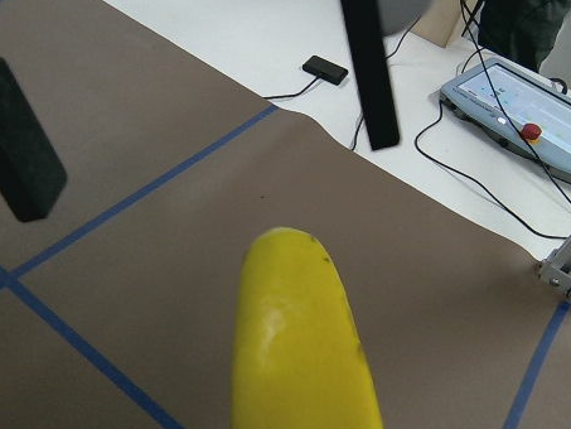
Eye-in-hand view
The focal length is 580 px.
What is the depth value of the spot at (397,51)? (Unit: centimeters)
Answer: 115.4 cm
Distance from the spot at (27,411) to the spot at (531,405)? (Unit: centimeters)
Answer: 41.1 cm
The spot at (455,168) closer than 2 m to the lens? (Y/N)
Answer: Y
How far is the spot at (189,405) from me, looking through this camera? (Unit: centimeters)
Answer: 44.4 cm
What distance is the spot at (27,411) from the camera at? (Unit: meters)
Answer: 0.412 m
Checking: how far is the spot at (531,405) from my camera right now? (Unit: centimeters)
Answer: 51.6 cm
